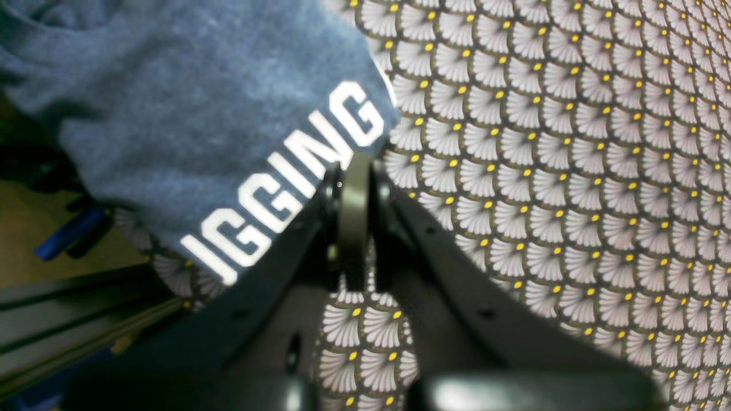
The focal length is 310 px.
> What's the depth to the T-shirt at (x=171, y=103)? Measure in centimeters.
15.5 cm
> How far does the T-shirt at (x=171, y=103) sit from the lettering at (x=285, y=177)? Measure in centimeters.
6.6 cm
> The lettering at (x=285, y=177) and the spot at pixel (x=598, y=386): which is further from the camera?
the lettering at (x=285, y=177)
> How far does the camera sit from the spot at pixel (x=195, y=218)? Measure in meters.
0.162 m
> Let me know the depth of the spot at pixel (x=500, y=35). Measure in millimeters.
230 mm
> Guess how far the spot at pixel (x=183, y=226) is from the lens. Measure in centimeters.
16.2 cm
